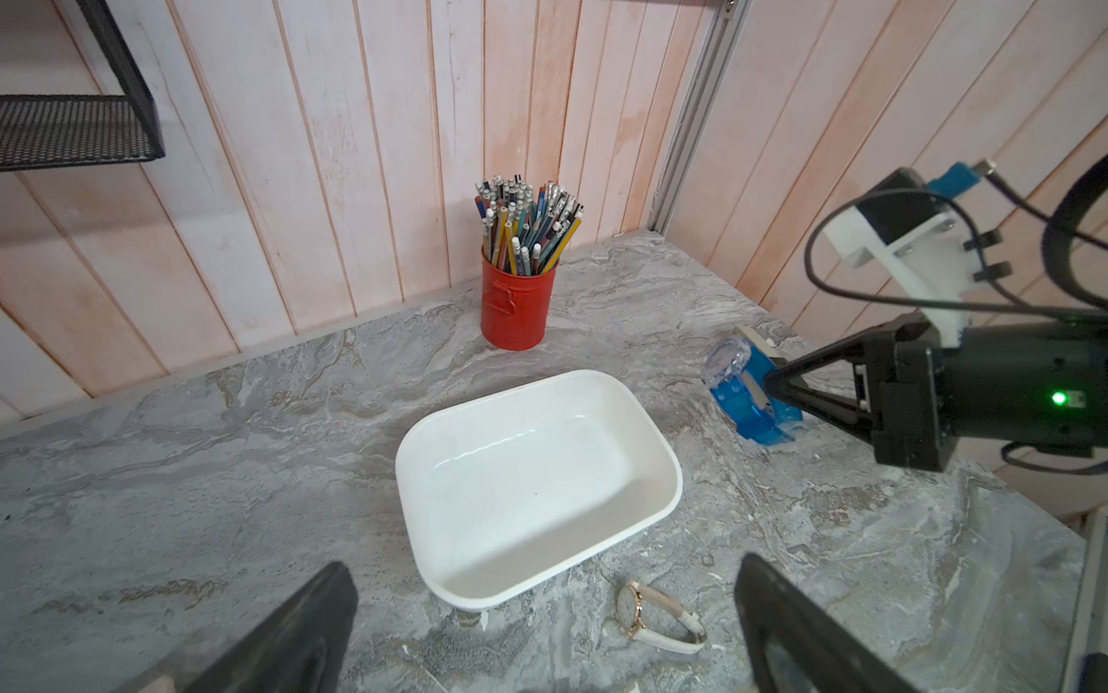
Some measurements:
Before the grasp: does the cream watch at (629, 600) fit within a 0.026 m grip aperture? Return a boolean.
False
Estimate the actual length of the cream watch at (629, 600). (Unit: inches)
Approximately 3.1 in
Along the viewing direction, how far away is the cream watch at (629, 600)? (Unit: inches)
Approximately 12.8 in
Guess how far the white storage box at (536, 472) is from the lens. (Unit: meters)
Approximately 0.400 m
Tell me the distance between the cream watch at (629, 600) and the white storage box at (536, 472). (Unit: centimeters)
Approximately 13.4 cm
